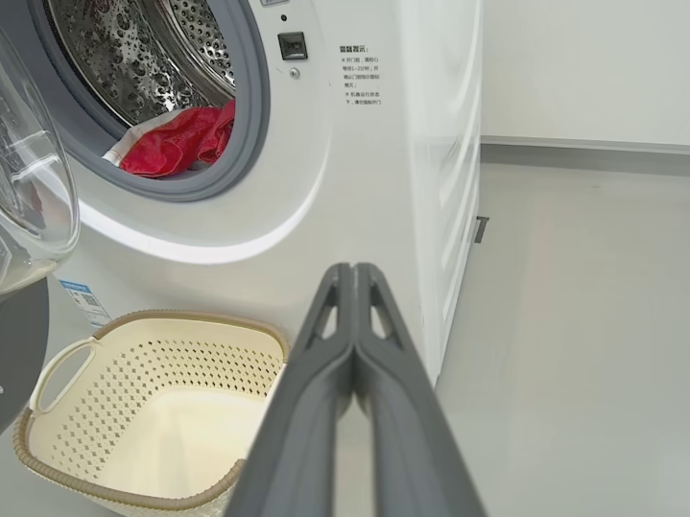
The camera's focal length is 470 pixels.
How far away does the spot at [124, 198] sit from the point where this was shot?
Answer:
Roughly 558 millimetres from the viewpoint.
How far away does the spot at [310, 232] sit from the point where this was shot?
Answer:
Roughly 472 millimetres from the viewpoint.
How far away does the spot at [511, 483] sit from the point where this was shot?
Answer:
Roughly 535 millimetres from the viewpoint.
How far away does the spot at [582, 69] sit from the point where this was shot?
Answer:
Roughly 857 millimetres from the viewpoint.
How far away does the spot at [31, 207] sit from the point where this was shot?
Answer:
Roughly 332 millimetres from the viewpoint.
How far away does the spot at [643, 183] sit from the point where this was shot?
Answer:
Roughly 955 millimetres from the viewpoint.
